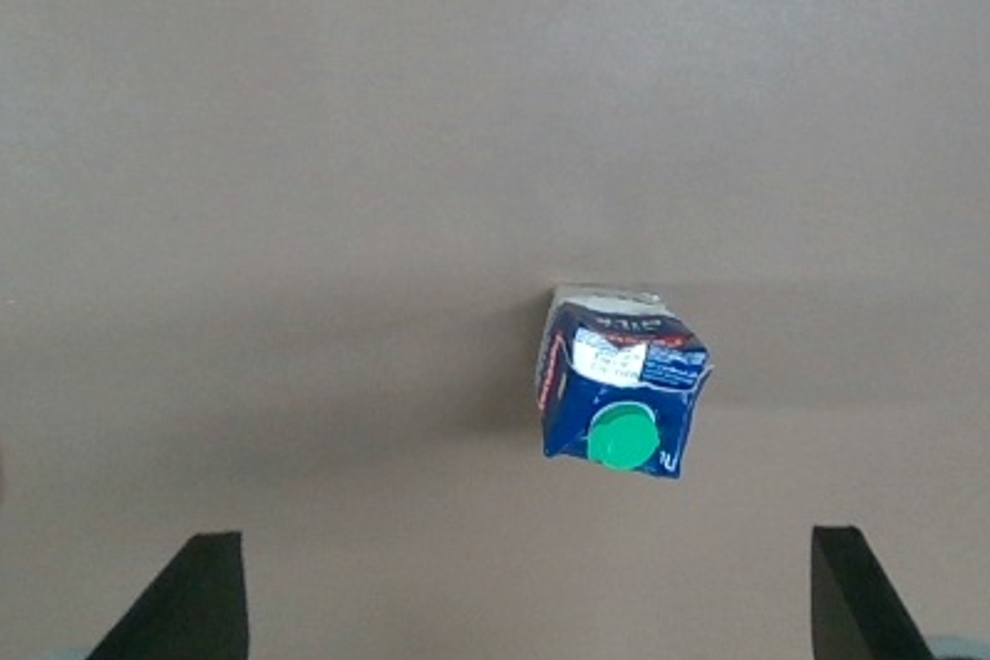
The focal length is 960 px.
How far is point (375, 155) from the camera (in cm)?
64.5
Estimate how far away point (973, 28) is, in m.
0.644
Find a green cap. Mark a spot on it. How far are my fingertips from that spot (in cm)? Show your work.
Where the fingertips would meet: pixel (528, 544), depth ≈ 16.4 cm
Green cap: pixel (621, 440), depth ≈ 45.1 cm
Ahead = object depth − fingertip depth = 45.1 − 16.4 = 28.7 cm
Right of the fingertips ≈ 2.5 cm
Down from the fingertips ≈ 5.6 cm
Straight-line distance = √(ahead² + right² + down²) = √(28.7² + 2.5² + 5.6²) = 29.3 cm
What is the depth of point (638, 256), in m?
0.653
